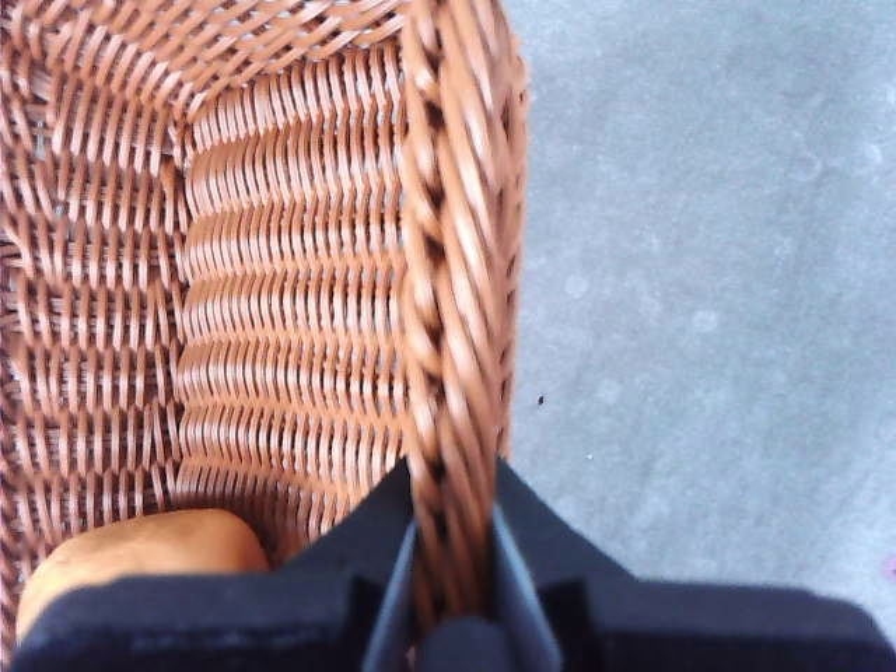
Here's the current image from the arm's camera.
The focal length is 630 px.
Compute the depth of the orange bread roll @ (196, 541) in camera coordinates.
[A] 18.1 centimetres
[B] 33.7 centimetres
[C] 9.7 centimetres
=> A
